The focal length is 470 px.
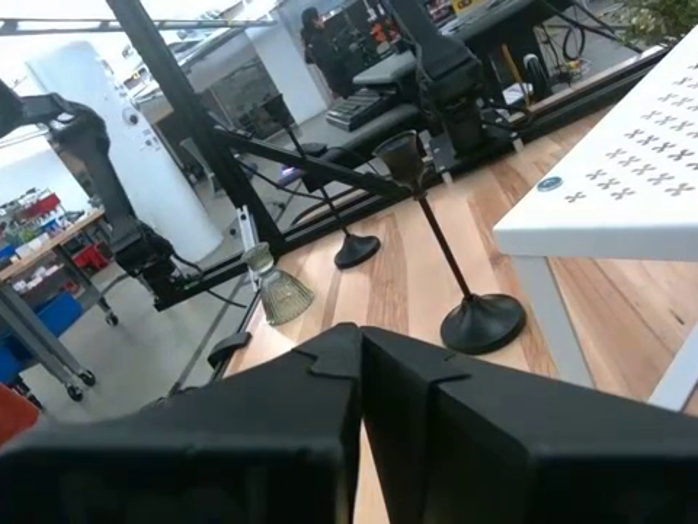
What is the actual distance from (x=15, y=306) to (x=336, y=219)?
12.116ft

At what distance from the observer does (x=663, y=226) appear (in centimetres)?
13.9

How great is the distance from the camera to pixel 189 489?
0.041 m

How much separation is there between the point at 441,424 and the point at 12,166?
16.679ft

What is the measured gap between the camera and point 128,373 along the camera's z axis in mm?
3387

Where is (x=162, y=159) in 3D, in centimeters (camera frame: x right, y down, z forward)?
(-184.4, -101.0, 453.4)

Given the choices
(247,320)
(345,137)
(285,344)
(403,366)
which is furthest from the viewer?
(345,137)

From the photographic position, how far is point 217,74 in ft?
13.207

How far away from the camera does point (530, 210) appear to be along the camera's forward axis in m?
0.184

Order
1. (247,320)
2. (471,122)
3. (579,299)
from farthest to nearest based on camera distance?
(471,122), (247,320), (579,299)

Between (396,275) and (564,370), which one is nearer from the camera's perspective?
(564,370)

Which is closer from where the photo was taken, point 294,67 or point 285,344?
point 285,344

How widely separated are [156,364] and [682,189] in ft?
11.652

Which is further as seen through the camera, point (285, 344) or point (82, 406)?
point (82, 406)

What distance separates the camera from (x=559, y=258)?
425mm

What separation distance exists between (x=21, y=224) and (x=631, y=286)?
480.1 cm

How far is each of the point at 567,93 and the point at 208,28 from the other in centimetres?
392.3

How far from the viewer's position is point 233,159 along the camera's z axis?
76.6 centimetres

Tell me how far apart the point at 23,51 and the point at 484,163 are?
412.2 cm

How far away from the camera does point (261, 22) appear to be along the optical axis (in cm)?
400.0

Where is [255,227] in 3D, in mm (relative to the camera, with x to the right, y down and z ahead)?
(-158, -57, 783)

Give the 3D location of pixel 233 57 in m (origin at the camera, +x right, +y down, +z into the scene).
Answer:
(-1.002, -1.764, 4.016)

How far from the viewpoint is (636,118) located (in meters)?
0.206
